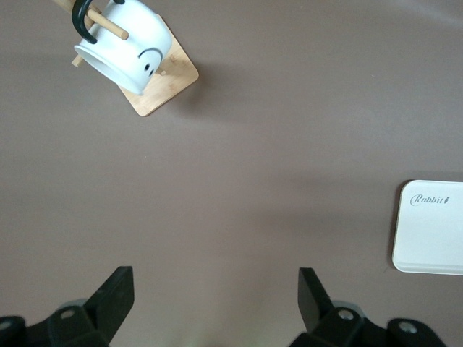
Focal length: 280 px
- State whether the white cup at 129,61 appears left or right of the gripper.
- Going by the photo, left.
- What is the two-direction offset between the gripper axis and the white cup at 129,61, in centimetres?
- You'd move 11.5 cm left and 18.4 cm up.
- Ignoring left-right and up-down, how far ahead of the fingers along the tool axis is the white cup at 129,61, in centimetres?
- About 18.6 cm.
